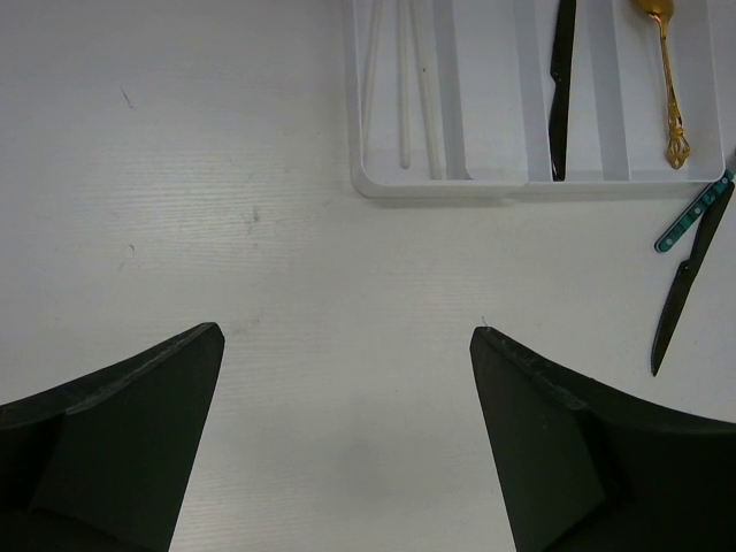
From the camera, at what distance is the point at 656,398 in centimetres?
42.8

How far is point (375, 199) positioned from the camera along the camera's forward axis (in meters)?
0.381

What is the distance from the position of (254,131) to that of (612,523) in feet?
1.174

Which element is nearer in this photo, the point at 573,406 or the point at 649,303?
the point at 573,406

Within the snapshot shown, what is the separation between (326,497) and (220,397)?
0.118 m

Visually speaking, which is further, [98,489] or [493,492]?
[493,492]

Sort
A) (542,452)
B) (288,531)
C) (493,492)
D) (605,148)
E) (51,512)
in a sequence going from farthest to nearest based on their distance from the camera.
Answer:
1. (605,148)
2. (493,492)
3. (288,531)
4. (542,452)
5. (51,512)

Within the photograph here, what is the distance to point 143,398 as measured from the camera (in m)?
0.098

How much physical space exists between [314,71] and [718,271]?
17.28 inches

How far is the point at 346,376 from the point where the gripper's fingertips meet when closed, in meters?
0.228

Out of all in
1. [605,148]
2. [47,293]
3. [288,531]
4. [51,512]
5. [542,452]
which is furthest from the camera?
[605,148]

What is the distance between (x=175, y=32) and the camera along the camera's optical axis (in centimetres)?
35.4

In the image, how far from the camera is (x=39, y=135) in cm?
33.1

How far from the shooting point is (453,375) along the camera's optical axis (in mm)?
388

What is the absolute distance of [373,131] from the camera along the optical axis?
38.0cm

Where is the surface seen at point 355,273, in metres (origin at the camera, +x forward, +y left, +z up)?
(0.375, 0.006, 0.008)

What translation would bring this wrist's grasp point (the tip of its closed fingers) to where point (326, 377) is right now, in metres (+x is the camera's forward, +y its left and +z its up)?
(0.216, 0.025, -0.060)

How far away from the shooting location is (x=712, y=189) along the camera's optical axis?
0.444 m

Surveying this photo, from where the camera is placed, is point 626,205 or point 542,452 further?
point 626,205

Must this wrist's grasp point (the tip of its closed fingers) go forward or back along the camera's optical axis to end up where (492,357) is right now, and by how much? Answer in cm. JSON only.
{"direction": "back", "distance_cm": 2.1}

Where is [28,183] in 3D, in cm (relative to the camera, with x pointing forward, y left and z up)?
(32.8, 24.8, 7.4)

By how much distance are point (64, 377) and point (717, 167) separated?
0.589 m

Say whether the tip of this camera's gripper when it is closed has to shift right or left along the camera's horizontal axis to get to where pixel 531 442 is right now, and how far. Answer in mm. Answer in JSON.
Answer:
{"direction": "right", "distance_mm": 43}

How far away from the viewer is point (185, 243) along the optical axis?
1.144 feet

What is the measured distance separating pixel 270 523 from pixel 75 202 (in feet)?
0.947

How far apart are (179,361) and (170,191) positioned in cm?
26.8

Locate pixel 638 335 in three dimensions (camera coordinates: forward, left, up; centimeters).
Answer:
(42.7, -26.4, -5.0)
